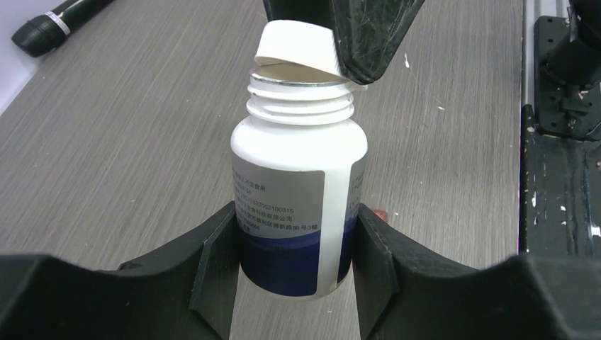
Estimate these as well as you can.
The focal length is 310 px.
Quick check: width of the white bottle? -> About 4.6cm, judging by the image.
